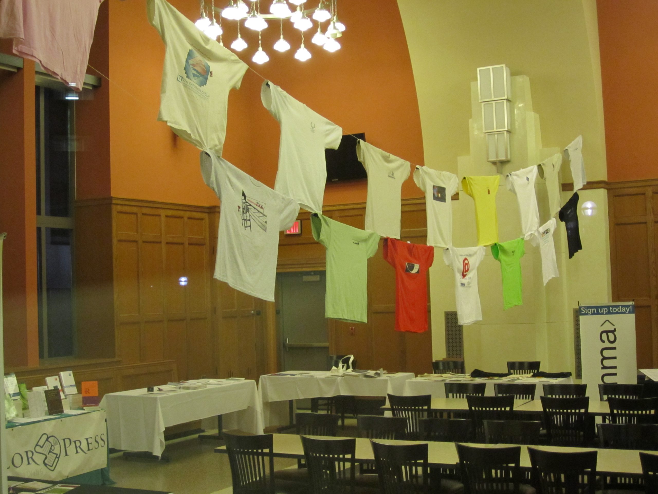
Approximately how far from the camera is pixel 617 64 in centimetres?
1012

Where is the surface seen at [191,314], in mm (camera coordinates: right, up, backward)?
(-2135, -1042, -10969)

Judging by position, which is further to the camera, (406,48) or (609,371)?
(406,48)

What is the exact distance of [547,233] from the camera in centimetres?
869

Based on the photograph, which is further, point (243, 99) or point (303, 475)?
point (243, 99)

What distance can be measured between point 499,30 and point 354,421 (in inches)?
232

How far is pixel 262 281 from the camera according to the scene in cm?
507

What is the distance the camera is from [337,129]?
6.34m

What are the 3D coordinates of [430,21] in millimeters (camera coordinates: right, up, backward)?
(1424, 3140, -9844)

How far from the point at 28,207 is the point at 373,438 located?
18.1 feet

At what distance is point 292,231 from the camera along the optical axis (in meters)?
11.8

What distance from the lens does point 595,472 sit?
3912mm

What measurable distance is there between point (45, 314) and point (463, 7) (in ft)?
23.4

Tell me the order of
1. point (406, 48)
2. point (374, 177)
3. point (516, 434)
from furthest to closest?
point (406, 48)
point (374, 177)
point (516, 434)

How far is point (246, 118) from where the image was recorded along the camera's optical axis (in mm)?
12508

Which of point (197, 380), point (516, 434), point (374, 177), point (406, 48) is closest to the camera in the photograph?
point (516, 434)

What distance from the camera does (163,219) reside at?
1063cm

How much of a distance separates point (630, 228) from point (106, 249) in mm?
7395

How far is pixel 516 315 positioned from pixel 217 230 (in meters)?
5.06

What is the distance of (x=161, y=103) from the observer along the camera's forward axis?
421cm

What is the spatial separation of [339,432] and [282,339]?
296cm

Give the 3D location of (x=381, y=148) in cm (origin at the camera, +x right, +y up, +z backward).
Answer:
(83, 156, -1121)

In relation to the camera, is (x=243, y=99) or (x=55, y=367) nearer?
(x=55, y=367)
